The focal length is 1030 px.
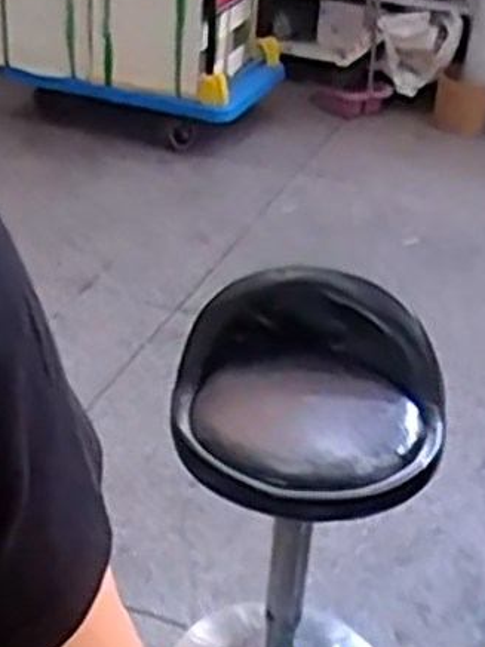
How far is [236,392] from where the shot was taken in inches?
53.76

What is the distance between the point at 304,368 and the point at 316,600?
1.971 feet

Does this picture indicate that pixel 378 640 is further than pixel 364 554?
No

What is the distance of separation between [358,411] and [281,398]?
106mm

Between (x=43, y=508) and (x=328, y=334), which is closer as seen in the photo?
(x=43, y=508)

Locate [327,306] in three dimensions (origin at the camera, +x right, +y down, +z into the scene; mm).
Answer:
(116, -22, 1431)

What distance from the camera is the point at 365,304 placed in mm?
1418

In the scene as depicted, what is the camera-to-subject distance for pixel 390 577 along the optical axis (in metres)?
1.860

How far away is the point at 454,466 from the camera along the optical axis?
2172 millimetres

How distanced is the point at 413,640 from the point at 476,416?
0.734 m

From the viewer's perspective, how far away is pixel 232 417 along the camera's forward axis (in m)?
1.326

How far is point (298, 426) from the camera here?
1.298 meters

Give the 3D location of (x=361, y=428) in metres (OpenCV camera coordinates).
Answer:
(0.148, 0.131, 1.281)

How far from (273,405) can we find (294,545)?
25.4 cm

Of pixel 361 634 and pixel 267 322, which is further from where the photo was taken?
pixel 361 634

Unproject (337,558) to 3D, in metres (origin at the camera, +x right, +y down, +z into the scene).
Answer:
(0.178, 0.439, 1.890)

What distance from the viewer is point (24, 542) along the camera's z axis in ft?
0.900

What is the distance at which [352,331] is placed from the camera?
1411 mm

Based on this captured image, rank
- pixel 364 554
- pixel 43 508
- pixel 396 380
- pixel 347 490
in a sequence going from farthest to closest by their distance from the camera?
pixel 364 554, pixel 396 380, pixel 347 490, pixel 43 508

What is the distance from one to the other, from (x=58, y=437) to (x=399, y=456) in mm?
1011

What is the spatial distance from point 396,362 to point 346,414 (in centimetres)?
12.7

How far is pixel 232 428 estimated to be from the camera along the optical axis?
1.312 metres

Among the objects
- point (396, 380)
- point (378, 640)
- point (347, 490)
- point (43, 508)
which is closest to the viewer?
point (43, 508)
